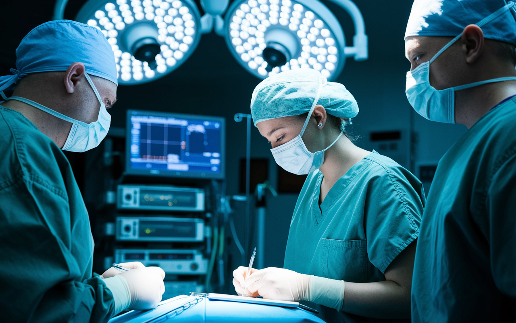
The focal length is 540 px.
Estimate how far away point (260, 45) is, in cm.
134.2
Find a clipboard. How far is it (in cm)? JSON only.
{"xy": [254, 300], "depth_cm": 114.9}
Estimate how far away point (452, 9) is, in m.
1.029
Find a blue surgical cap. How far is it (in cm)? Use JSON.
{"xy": [299, 96], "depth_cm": 135.0}
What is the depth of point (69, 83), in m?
1.147
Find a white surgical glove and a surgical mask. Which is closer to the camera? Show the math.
White surgical glove: pixel (274, 284), depth ≈ 122.6 cm
Surgical mask: pixel (299, 152), depth ≈ 138.6 cm
Depths: 122.6 < 138.6
Closer to the camera: white surgical glove
